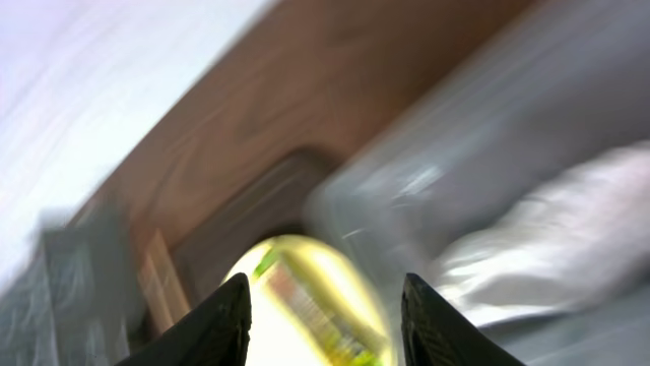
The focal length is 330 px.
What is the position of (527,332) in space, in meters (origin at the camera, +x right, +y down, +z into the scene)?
(0.134, 0.099, 0.213)

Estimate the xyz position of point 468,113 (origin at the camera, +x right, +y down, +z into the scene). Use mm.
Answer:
(108, -50, 241)

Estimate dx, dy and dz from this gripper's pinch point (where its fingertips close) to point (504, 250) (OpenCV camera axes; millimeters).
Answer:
(111, 7, 104)

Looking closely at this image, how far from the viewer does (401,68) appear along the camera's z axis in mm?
271

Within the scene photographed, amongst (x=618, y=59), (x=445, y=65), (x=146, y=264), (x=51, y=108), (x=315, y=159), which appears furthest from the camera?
(x=146, y=264)

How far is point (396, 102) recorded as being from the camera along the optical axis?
0.889 feet

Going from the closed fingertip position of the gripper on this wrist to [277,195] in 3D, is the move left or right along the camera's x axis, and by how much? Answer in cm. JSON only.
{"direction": "left", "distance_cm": 4.3}

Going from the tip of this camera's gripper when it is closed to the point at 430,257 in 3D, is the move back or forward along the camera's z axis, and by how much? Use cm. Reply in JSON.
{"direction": "forward", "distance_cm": 15.2}

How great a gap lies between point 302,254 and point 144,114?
289 millimetres

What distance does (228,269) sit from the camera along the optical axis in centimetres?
35.3

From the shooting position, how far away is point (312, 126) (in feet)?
1.025

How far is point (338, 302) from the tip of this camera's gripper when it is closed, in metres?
0.193

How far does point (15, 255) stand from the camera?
1.867 ft

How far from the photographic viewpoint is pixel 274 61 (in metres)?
0.343

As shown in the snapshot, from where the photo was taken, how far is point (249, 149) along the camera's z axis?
0.352 metres

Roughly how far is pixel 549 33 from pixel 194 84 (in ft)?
1.192

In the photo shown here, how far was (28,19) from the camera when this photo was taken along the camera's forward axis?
0.273 m

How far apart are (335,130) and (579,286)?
0.205m

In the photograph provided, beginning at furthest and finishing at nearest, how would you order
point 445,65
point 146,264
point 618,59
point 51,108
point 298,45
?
point 146,264 > point 51,108 > point 298,45 > point 445,65 > point 618,59

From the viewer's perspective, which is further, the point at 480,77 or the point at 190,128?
the point at 190,128

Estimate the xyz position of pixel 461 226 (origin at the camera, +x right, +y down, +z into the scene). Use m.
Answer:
(0.101, 0.032, 0.238)

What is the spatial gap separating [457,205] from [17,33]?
387 millimetres

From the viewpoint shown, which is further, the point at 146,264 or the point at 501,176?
the point at 146,264

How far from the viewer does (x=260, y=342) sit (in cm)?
31.7

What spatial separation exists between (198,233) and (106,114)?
18.3 centimetres

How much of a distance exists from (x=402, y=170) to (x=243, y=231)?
0.587 ft

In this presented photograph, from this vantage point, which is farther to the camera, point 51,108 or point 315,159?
point 51,108
